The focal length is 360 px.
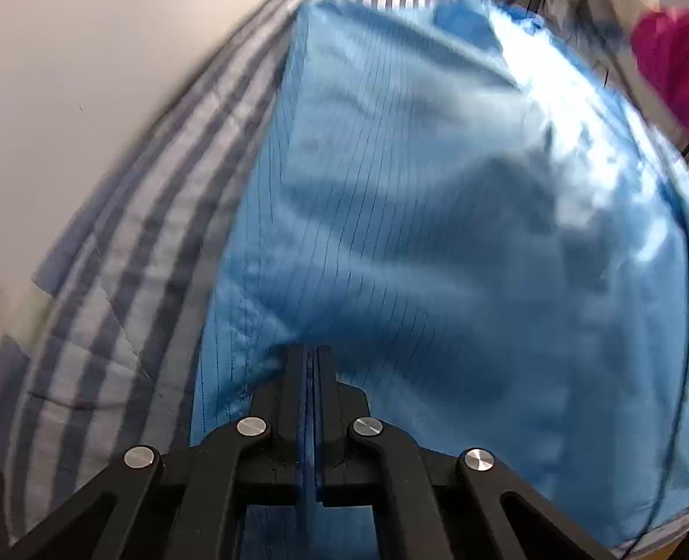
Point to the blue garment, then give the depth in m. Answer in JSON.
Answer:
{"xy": [422, 245], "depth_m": 0.174}

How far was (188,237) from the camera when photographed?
15.9 cm

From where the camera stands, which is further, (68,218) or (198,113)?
(198,113)

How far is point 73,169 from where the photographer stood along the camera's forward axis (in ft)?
0.509

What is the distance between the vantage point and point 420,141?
221 mm

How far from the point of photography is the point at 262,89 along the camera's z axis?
8.63 inches

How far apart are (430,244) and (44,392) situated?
0.631 feet

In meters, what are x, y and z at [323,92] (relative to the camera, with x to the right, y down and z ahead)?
(-0.012, -0.128, 0.222)

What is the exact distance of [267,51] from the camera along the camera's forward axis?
245 millimetres

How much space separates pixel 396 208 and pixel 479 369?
8.8 cm

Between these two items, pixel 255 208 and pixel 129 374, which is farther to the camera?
pixel 255 208

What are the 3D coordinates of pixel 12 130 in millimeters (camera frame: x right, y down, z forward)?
(-151, -67, 100)

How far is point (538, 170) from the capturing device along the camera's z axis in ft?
0.801

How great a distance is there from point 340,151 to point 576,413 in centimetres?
20.0

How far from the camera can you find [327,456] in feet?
0.243

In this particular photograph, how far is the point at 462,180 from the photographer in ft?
0.650

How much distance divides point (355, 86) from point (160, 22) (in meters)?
0.157

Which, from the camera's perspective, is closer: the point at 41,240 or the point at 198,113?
the point at 41,240
